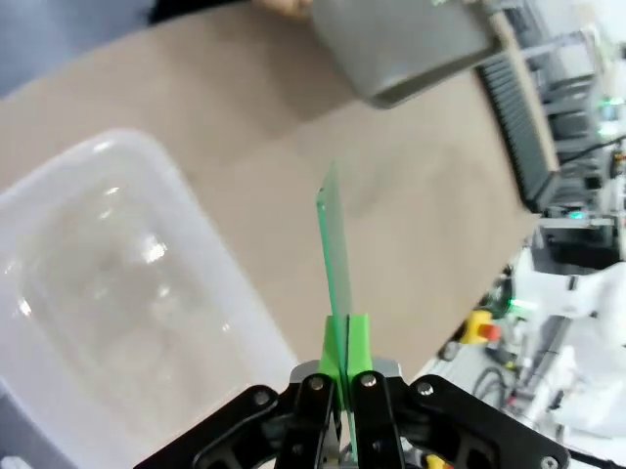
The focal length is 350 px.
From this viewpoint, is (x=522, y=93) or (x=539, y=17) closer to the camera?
(x=522, y=93)

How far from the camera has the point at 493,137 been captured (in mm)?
643

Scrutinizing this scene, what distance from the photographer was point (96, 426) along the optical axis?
29.2 cm

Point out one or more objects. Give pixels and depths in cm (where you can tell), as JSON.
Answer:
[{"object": "box", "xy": [99, 294], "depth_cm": 29.9}, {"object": "PCB", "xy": [333, 245]}]

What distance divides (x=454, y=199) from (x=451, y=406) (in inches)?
20.92

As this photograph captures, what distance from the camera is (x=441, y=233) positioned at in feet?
1.808

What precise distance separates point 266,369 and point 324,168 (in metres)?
0.253

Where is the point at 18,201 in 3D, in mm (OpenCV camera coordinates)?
(-218, -28, 196)

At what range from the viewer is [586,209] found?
2.226 m

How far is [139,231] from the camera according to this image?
32.0cm

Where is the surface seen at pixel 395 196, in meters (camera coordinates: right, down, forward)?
(0.117, -0.061, 0.495)

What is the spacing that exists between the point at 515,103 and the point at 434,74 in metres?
0.426

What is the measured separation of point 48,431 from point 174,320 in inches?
7.95

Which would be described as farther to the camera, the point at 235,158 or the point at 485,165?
the point at 485,165

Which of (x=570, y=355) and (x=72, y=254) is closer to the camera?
(x=72, y=254)

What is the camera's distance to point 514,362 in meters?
0.919

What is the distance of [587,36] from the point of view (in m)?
1.392

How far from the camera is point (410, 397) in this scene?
9.7 centimetres
